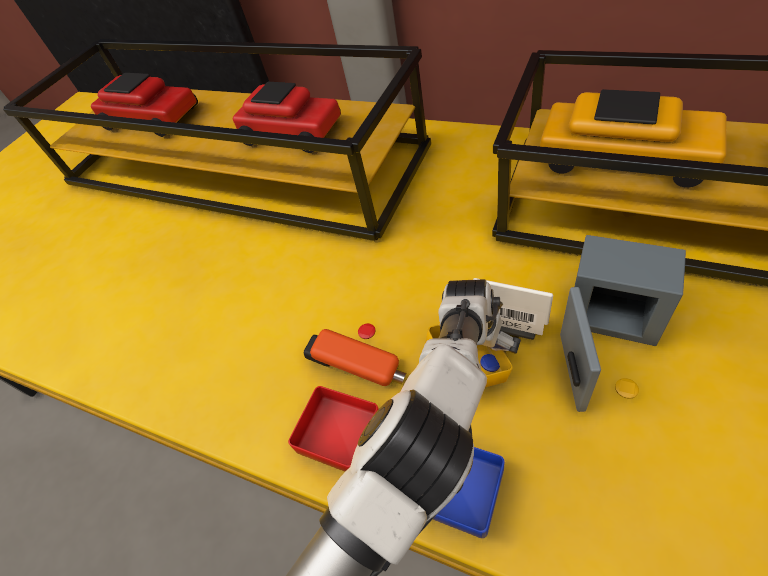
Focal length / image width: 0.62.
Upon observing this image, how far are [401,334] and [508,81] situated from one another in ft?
5.208

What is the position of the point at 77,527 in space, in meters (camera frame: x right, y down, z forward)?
(-1.033, 0.807, 1.623)

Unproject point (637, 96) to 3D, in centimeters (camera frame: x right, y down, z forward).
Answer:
(49.7, -37.5, 94.4)

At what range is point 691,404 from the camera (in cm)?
81.2

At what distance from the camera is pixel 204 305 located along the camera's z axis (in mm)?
1141

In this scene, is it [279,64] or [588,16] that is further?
[279,64]

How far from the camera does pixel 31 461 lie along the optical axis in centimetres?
181.0

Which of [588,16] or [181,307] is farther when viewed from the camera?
[588,16]

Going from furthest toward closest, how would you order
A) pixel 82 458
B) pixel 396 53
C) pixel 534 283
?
pixel 82 458 > pixel 396 53 > pixel 534 283

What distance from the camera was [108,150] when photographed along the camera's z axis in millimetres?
1388

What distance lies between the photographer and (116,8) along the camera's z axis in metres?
2.354

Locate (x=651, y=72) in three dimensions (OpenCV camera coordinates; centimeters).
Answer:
(103.8, -83.6, 186.9)

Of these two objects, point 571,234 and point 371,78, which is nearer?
point 571,234

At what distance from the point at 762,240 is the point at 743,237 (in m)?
0.033

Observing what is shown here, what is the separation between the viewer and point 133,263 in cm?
127.8

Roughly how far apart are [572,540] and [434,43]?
2.009 metres

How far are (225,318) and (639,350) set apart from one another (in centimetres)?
86.4

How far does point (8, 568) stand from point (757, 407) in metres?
2.130

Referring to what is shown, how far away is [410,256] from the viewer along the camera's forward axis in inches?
44.35

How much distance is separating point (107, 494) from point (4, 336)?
773 millimetres

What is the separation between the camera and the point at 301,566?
1.398 feet

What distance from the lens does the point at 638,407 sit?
824 mm

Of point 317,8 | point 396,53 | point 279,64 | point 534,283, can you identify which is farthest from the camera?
point 279,64
